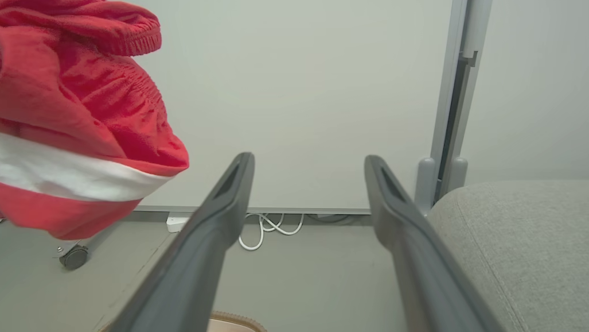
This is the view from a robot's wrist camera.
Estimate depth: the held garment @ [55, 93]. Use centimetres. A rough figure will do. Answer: 14 centimeters
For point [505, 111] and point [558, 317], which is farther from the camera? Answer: point [505, 111]
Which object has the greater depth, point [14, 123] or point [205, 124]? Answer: point [205, 124]
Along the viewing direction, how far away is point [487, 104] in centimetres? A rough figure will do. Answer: 61 centimeters
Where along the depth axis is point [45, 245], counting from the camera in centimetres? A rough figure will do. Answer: 89 centimeters
